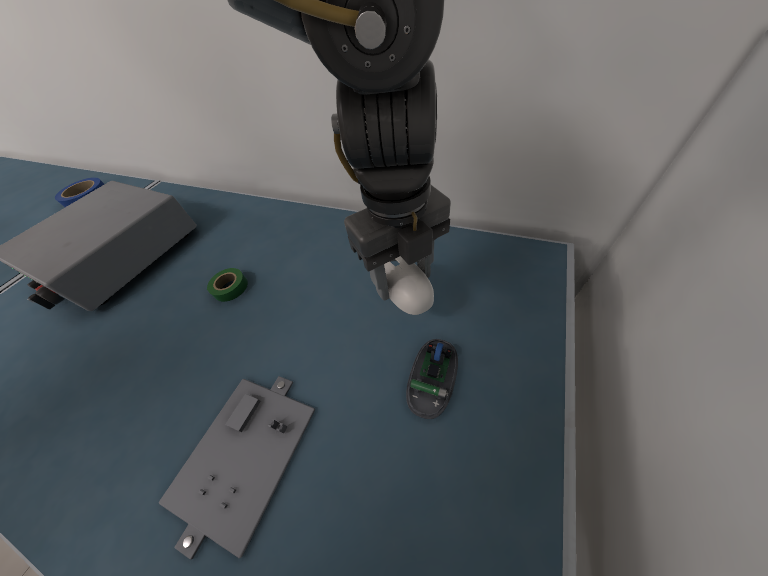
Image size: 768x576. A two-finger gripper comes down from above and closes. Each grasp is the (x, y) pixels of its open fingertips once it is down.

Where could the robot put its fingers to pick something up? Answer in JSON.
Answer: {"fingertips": [[208, 301], [249, 273]]}

